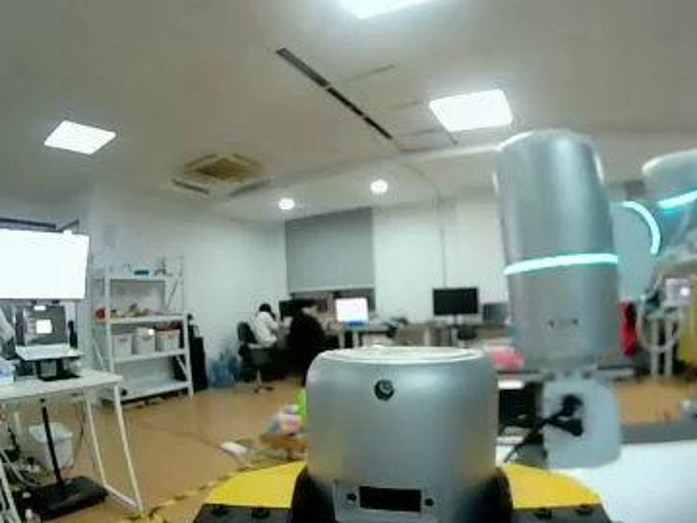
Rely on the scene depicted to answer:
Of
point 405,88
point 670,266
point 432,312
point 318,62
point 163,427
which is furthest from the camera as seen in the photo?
point 432,312

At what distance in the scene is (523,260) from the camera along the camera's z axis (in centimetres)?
30.0

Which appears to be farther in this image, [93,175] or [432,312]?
[432,312]

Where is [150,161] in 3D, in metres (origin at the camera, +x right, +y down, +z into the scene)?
(-2.140, -1.075, 3.941)

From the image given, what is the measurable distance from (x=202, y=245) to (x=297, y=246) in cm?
142.2

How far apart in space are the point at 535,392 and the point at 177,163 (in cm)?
447.5

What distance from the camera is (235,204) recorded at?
5445 mm

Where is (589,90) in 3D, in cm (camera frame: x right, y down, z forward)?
(183.7, -141.1, 263.7)

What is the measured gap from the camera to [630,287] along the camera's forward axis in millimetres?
349

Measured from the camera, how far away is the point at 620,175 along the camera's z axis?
417.6 centimetres

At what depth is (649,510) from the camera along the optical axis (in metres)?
0.327

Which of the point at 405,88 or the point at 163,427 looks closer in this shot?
the point at 405,88

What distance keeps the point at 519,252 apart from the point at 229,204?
17.814ft

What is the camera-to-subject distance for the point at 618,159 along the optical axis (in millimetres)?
3783

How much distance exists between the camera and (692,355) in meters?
2.988

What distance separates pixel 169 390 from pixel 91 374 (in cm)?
321.6

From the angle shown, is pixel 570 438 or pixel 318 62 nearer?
pixel 570 438

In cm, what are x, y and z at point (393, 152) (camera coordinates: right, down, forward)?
(45.5, -115.3, 419.6)

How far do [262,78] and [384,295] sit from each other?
3421 mm

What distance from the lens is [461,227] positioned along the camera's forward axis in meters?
5.057

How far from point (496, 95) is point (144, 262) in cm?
430.9

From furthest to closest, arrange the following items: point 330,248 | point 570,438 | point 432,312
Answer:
1. point 330,248
2. point 432,312
3. point 570,438

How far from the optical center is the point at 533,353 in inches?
11.51
